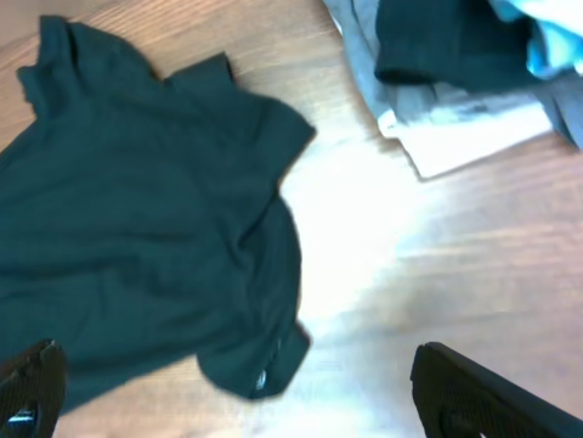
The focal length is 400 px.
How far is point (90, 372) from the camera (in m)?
0.476
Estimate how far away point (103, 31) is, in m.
0.512
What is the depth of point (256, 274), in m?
0.422
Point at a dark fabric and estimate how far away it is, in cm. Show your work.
Position in the image: (113, 248)
Endpoints: (71, 407), (137, 52)
Apparent size = sqrt((137 - 71)^2 + (407 - 52)^2) = 361 px
True size ≈ 44.4 cm
Depth = focal length * true size / apparent size = 400 * 44.4 / 361 = 49.2 cm
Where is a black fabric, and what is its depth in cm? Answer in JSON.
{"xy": [448, 43], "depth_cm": 26.0}
